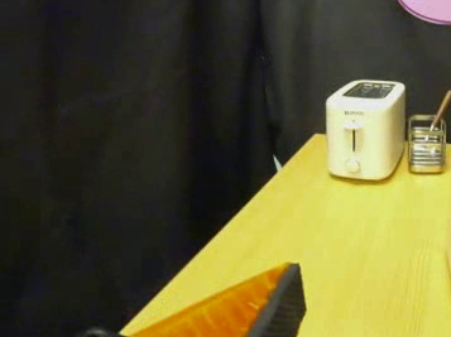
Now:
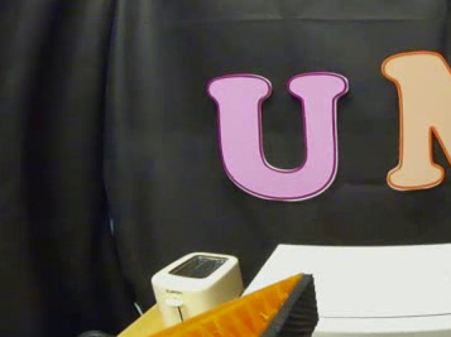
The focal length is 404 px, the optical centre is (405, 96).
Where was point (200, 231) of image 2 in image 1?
[364, 58]
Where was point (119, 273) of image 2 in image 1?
[265, 111]
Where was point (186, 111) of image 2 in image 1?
out of view
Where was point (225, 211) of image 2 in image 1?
[390, 38]
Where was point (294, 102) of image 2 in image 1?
out of view
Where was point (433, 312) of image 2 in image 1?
out of view
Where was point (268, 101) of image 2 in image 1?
out of view
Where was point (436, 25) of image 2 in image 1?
out of view
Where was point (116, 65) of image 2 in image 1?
out of view
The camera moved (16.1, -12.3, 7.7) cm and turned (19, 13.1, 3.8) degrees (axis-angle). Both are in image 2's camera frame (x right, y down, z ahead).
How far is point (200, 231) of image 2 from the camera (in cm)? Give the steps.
Same point in image 1: (364, 58)
Lens distortion: too large to triangulate
Estimated depth: about 74.2 cm
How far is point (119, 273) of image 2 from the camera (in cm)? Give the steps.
Same point in image 1: (265, 111)
Lens distortion: too large to triangulate
Estimated depth: about 67.8 cm
